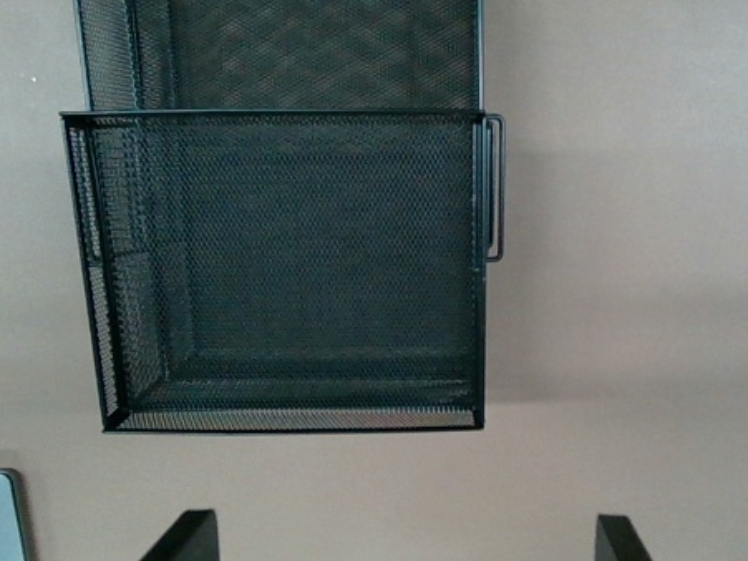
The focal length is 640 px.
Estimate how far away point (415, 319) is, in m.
0.543
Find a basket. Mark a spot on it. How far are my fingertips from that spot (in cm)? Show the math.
Where the fingertips would meet: at (413, 530), depth: about 16.4 cm
Basket: at (306, 281), depth: about 53.5 cm
Forward = object depth - fingertip depth = 53.5 - 16.4 = 37.1 cm
Right of the fingertips: about -11.4 cm
Down from the fingertips: about -7.2 cm
Distance = sqrt(forward^2 + right^2 + down^2) = sqrt(37.1^2 + (-11.4)^2 + (-7.2)^2) = 39.5 cm
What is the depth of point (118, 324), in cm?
42.4
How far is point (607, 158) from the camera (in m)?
0.530
